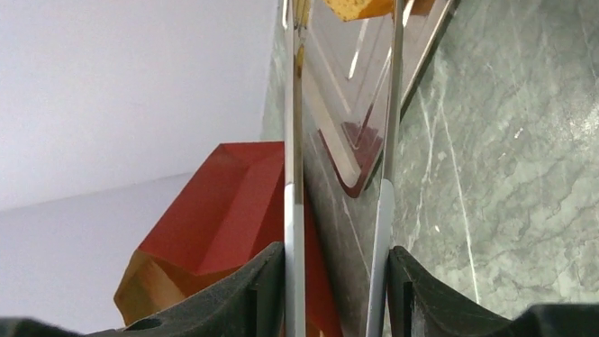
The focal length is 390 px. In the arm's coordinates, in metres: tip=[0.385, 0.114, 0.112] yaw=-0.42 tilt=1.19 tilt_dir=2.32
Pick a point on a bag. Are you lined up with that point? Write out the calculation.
Bag: at (221, 223)
Going straight down, the gripper lands at: (544, 201)
Offset right in the image ≈ -0.282 m
Offset up in the image ≈ -0.138 m
Image right, in the arm's axes = (cos(yaw), sin(yaw)) = (cos(-0.42), sin(-0.42)) = (0.913, -0.408)
Image up, in the arm's axes = (-sin(yaw), cos(yaw)) = (0.408, 0.913)
Move = offset right × image right + offset up × image up = -0.282 × (0.913, -0.408) + (-0.138) × (0.408, 0.913) = (-0.314, -0.011) m
New position = tip + move = (0.385, 0.114) + (-0.314, -0.011) = (0.071, 0.103) m
Length of the move = √((-0.314)² + (-0.011)²) = 0.314 m
Lined up (within 0.02 m)? 0.314 ≥ 0.02, so no
